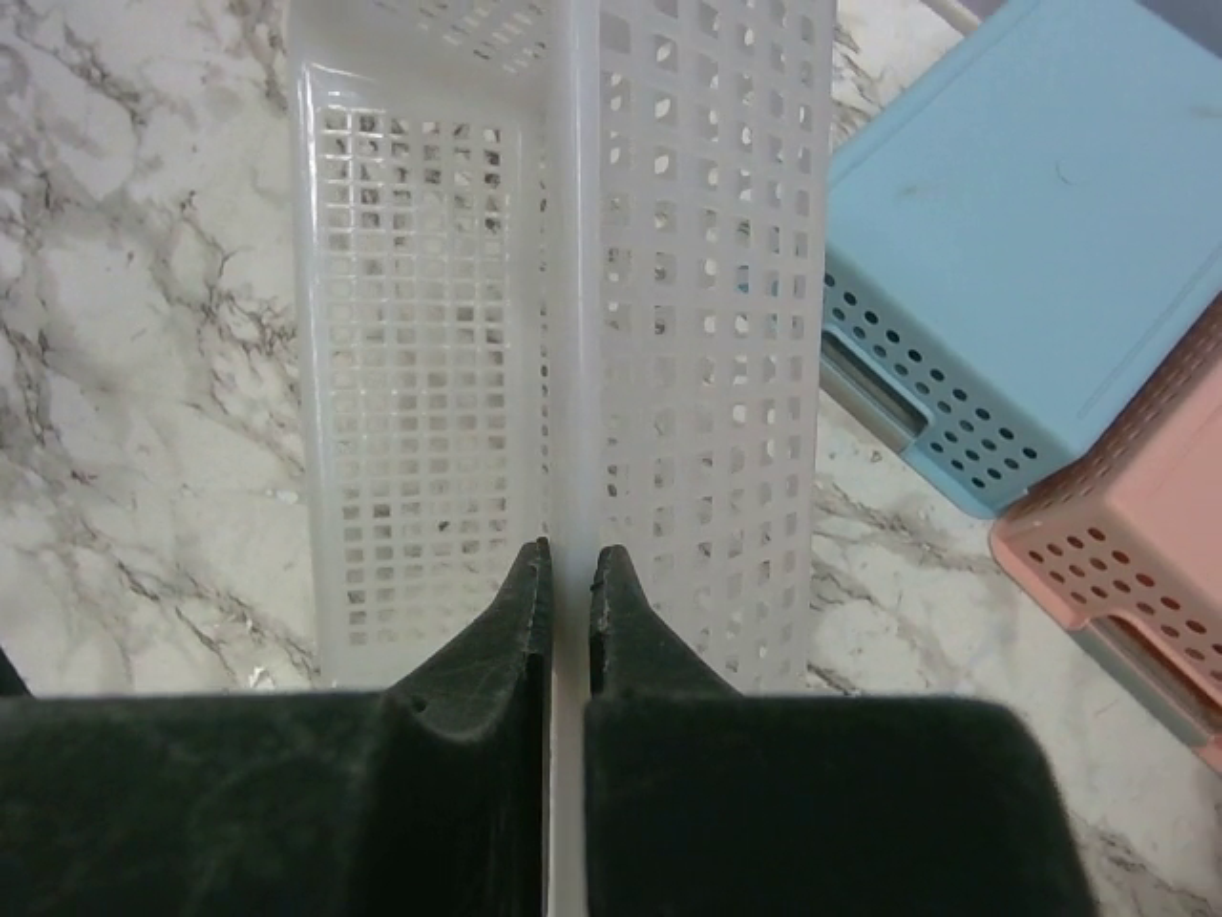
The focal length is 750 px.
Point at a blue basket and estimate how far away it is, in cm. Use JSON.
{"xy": [1024, 214], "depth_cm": 38.2}
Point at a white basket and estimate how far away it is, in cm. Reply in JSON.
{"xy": [592, 348], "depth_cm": 13.8}
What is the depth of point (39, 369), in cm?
42.0
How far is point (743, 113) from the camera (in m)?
0.170
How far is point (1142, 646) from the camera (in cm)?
38.3
